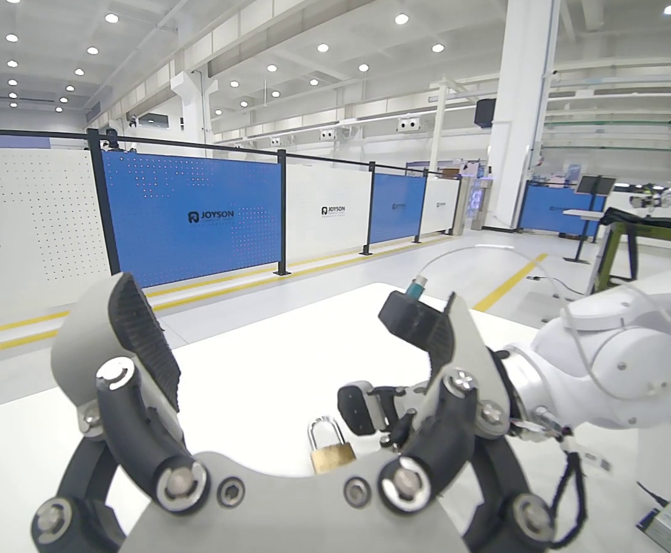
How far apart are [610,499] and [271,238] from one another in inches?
106.13

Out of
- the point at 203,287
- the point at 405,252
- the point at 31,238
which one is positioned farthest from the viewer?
the point at 405,252

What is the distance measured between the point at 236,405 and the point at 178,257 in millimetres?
2074

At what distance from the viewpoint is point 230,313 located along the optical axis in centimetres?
200.0

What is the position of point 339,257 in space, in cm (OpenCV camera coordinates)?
(4.7, -22.9, 364.3)

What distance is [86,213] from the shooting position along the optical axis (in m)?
1.645

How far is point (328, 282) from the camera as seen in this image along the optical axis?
9.171ft

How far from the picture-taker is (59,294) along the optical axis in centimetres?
162.9

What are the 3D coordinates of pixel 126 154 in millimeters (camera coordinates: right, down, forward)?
(-1323, -782, 1743)

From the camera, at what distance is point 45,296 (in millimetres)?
1575

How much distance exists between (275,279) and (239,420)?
2.394 metres

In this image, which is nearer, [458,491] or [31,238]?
[458,491]

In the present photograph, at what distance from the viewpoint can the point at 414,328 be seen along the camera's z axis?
221mm

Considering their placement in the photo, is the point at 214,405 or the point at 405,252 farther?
the point at 405,252

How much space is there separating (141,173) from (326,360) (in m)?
2.009

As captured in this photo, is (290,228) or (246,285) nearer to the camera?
(246,285)

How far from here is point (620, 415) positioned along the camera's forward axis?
22.4 cm

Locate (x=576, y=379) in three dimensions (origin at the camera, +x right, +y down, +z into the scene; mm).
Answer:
(187, 80, 237)

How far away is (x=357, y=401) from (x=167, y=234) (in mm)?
2182

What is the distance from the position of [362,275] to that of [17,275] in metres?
2.643

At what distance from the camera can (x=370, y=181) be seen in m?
3.652

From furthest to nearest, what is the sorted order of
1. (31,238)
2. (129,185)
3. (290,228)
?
(290,228), (129,185), (31,238)

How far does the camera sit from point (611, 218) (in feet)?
5.057
